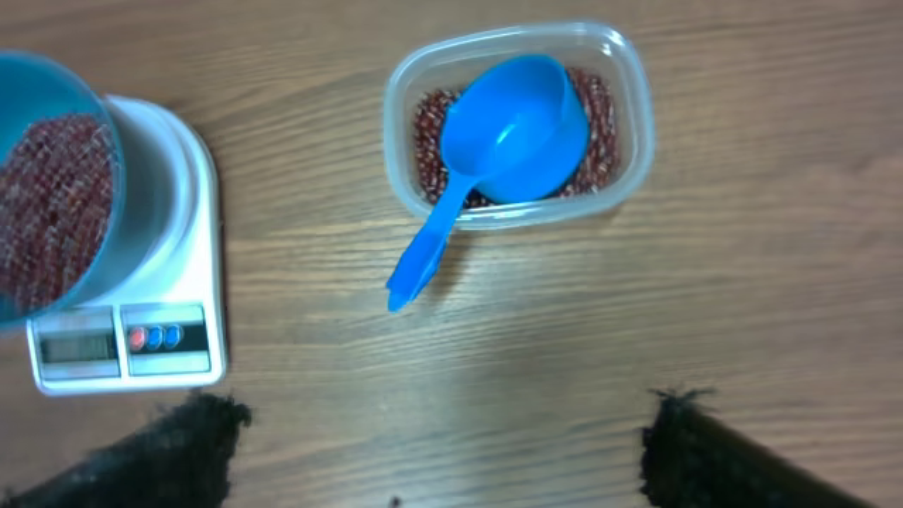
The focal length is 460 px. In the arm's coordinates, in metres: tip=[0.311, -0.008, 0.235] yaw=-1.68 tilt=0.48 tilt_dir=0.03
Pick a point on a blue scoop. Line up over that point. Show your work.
Blue scoop: pixel (515, 131)
Spot straight below the gripper: (473, 314)
Gap right in the image ≈ 0.029 m
Gap up in the image ≈ 0.128 m
Image right, in the arm's axes = (cos(yaw), sin(yaw)) = (cos(-1.68), sin(-1.68)) = (-0.109, -0.994)
Image up, in the arm's axes = (-sin(yaw), cos(yaw)) = (0.994, -0.109)
Move = gap right × image right + gap up × image up = 0.029 × (-0.109, -0.994) + 0.128 × (0.994, -0.109) = (0.124, -0.043) m
New position = tip + move = (0.311, -0.008) + (0.124, -0.043) = (0.435, -0.051) m
Distance to move = √(0.124² + (-0.043)²) = 0.131 m
Lined up before moving (within 0.02 m)? 0.131 ≥ 0.02, so no
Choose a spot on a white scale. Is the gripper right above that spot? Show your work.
White scale: pixel (136, 340)
Spot straight below the gripper: (473, 314)
Gap right in the image ≈ -0.256 m
Gap up in the image ≈ -0.023 m
Image right, in the arm's axes = (cos(yaw), sin(yaw)) = (cos(-1.68), sin(-1.68)) = (-0.109, -0.994)
Image up, in the arm's axes = (-sin(yaw), cos(yaw)) = (0.994, -0.109)
Move = gap right × image right + gap up × image up = -0.256 × (-0.109, -0.994) + (-0.023) × (0.994, -0.109) = (0.005, 0.257) m
New position = tip + move = (0.311, -0.008) + (0.005, 0.257) = (0.316, 0.249) m
Distance to move = √(0.005² + 0.257²) = 0.257 m
Lined up (within 0.02 m)? 0.257 ≥ 0.02, so no
